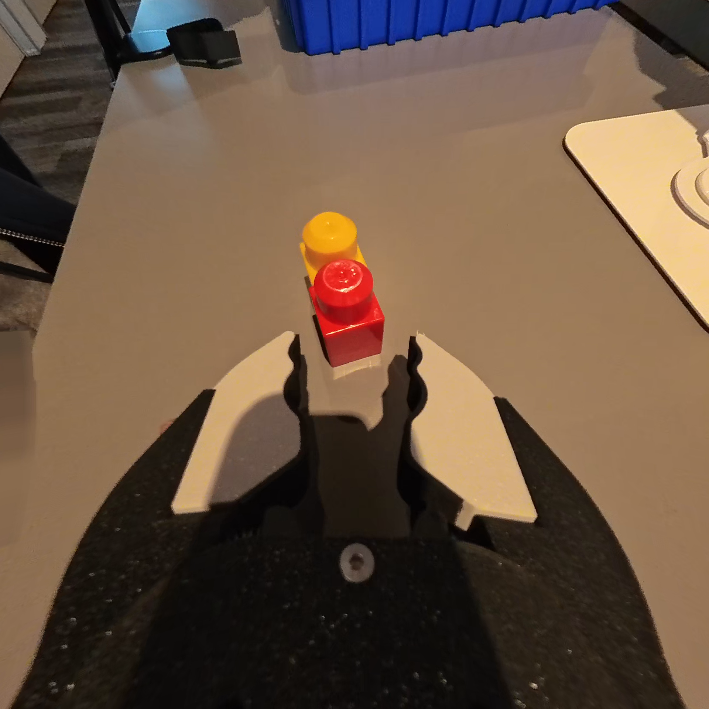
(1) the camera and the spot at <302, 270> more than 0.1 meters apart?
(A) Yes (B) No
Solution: (A) Yes
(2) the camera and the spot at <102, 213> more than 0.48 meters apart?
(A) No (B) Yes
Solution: (A) No
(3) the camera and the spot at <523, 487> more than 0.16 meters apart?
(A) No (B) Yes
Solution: (A) No
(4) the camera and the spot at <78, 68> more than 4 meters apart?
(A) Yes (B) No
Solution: (B) No
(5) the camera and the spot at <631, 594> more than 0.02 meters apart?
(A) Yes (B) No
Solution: (A) Yes
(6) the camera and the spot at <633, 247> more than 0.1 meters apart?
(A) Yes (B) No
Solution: (A) Yes
